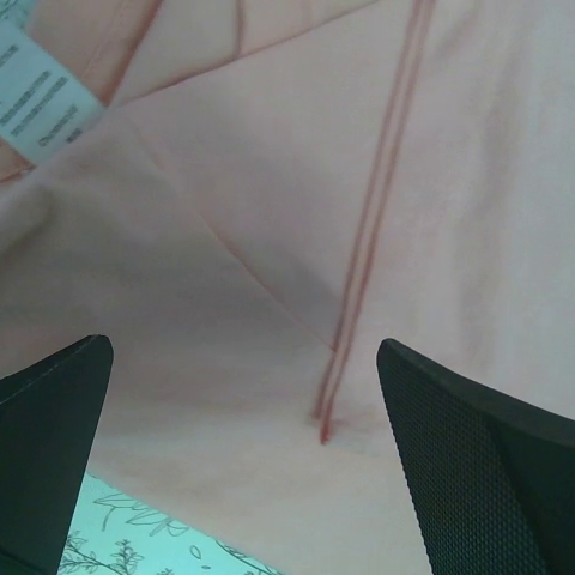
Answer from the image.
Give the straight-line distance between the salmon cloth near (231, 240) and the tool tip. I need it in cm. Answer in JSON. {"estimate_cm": 3.7}
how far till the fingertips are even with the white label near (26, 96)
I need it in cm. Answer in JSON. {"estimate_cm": 4.1}
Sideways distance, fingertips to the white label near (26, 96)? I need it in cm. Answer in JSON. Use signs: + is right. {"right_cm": -5.9}
